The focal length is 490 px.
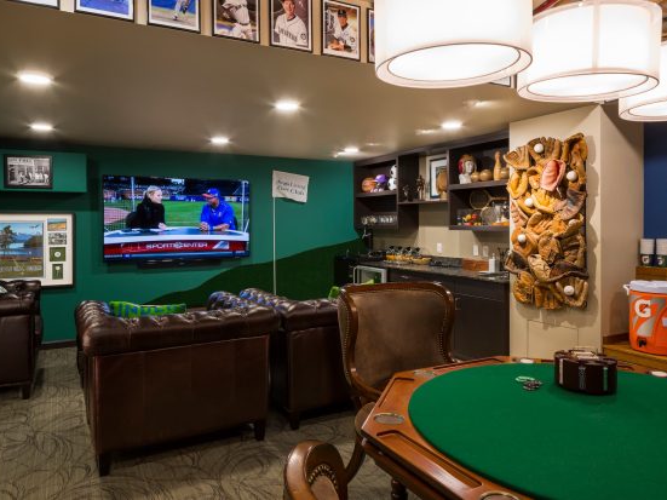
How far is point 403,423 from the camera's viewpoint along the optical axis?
1.32 metres

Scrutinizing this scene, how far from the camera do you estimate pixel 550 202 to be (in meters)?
4.13

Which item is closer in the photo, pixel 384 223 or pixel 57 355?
pixel 57 355

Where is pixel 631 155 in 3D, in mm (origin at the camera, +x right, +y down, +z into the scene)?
(2427, -769, 4017)

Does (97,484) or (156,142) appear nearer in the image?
(97,484)

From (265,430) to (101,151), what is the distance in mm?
4094

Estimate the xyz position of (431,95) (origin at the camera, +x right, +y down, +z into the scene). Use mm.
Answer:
(714, -1128, 3583)

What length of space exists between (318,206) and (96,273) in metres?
3.01

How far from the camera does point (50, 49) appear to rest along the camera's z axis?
2618 mm

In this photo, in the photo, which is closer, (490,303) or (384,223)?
(490,303)

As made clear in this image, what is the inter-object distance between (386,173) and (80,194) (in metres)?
3.90

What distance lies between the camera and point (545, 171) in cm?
415

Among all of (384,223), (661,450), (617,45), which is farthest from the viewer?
(384,223)

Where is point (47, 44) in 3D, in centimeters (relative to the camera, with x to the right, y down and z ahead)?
(-148, -107, 255)

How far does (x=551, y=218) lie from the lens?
415 centimetres

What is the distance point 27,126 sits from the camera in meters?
4.59

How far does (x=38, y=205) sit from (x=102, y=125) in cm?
154

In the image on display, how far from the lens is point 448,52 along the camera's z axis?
56.5 inches

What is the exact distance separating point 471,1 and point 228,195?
17.9 feet

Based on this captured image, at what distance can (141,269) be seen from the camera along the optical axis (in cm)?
591

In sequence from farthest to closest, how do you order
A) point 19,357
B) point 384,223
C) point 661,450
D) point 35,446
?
point 384,223 → point 19,357 → point 35,446 → point 661,450

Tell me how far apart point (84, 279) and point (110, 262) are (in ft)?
1.11

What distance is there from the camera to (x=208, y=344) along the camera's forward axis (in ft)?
9.22
